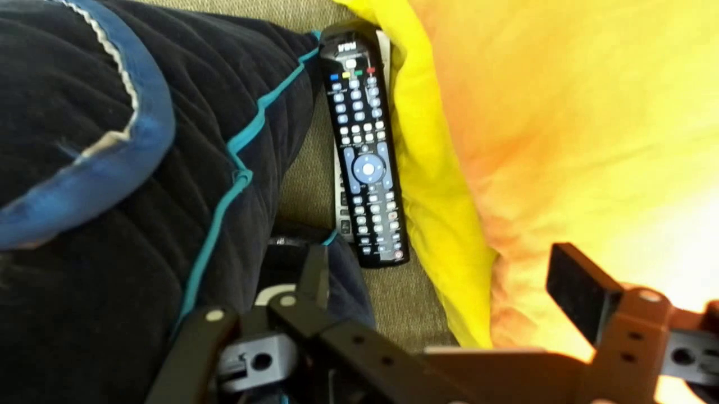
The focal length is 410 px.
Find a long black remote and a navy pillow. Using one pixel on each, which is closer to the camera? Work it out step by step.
Long black remote: pixel (350, 59), depth ≈ 33.3 cm
Navy pillow: pixel (146, 161), depth ≈ 12.8 cm
Comparison: 12.8 < 33.3
Closer: navy pillow
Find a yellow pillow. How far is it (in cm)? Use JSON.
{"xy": [455, 254], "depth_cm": 33.2}
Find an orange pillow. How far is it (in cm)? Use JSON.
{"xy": [577, 79], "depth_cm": 17.3}
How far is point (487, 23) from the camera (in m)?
0.197
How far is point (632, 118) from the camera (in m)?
0.167
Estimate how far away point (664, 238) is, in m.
0.171
